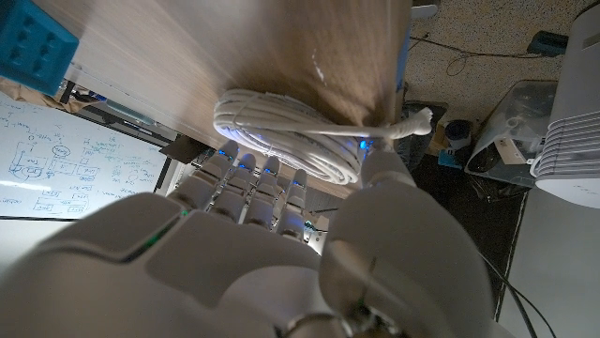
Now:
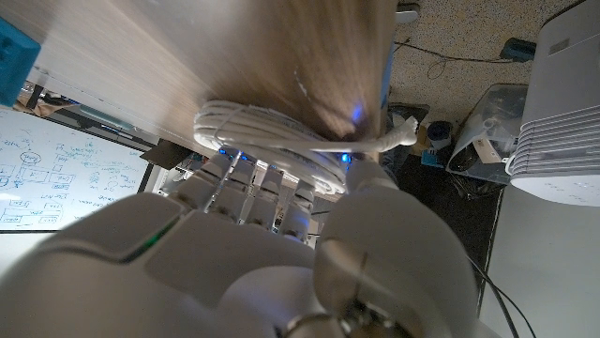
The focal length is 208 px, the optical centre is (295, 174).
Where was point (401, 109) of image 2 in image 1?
[418, 107]
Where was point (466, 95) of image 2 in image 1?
[488, 92]
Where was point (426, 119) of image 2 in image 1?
[444, 118]
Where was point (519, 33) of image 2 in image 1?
[550, 25]
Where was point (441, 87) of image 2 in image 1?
[461, 84]
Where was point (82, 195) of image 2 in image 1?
[106, 187]
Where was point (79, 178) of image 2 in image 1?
[103, 171]
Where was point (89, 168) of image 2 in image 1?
[112, 162]
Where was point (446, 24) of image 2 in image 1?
[468, 18]
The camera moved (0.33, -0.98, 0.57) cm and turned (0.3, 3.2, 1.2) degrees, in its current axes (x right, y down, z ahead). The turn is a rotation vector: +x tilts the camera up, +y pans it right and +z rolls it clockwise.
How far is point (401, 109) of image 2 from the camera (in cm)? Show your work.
Match in image 1: (418, 107)
Lens distortion: small
With the camera's turn undone = (418, 107) rotated by (-0.3, -3.2, -1.2) degrees = (401, 108)
Disparity in y = 108 - 109 = -1 px, too small to triangulate
Estimated depth: about 145.2 cm
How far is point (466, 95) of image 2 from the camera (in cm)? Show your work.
Match in image 1: (488, 92)
Lens distortion: small, but non-square pixels can throw off triangulation
Estimated depth: about 120.2 cm
